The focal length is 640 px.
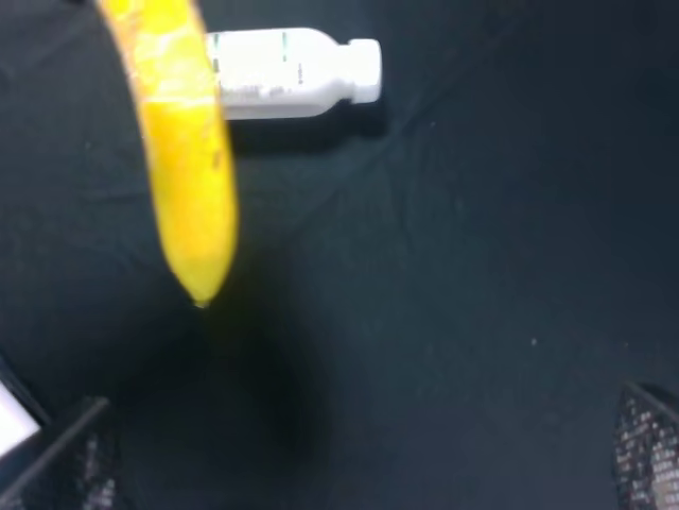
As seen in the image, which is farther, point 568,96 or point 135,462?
point 568,96

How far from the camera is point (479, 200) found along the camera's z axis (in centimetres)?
47.1

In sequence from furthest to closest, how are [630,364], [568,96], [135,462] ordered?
[568,96] → [630,364] → [135,462]

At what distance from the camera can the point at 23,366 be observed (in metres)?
0.426

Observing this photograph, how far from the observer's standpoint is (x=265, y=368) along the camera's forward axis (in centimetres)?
43.7

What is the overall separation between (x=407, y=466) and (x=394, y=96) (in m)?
0.264

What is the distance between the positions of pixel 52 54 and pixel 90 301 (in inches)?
7.21

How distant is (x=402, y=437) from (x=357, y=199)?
168 millimetres

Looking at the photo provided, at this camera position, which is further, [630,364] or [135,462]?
[630,364]

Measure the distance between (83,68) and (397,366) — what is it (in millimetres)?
309

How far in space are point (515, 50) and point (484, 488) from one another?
31.9 centimetres

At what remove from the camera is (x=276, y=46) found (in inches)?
16.72

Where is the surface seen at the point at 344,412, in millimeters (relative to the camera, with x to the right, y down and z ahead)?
(2, 105, 434)

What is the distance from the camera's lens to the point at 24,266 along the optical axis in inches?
17.31

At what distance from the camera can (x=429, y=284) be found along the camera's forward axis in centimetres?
45.6

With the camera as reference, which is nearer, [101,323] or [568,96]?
[101,323]

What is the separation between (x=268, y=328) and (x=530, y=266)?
0.626 ft

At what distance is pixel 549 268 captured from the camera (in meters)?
0.463

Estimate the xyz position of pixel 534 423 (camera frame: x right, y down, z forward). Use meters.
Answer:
(0.130, 0.113, 0.441)

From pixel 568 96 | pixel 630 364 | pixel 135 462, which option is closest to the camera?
pixel 135 462

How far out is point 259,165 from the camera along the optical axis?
46.5 cm

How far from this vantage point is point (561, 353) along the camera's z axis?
452mm

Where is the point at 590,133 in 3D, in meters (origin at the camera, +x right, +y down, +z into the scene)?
(0.185, -0.091, 0.486)
